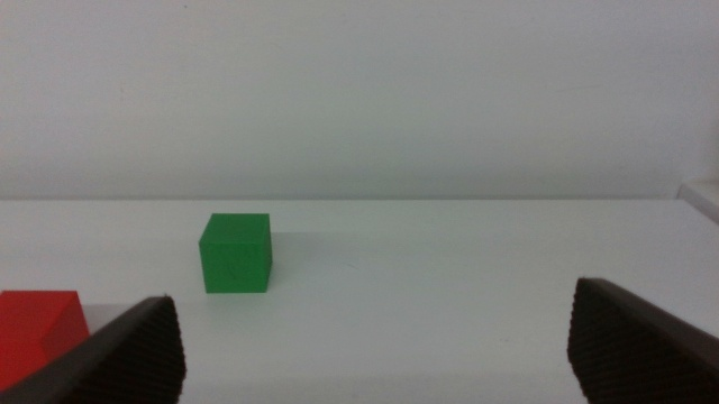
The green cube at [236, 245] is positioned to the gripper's left.
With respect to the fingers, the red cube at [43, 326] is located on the left.
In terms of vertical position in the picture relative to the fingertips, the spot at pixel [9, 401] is further down.
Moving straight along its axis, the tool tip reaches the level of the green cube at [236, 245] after 27 cm.
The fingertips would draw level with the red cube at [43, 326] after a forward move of 17 cm.
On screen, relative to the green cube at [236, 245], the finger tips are lower.
